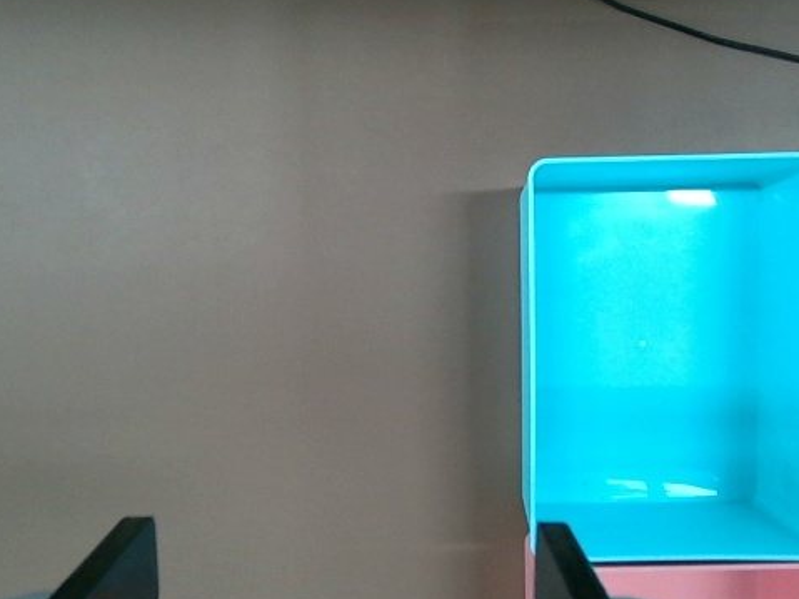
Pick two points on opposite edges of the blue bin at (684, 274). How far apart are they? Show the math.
Real size ~ 32.3 cm
Edge pixels: (683, 156), (683, 559)
Apparent size = 559 - 156 = 403 px
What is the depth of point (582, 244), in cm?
60.0
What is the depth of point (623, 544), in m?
0.53
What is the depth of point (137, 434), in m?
0.62
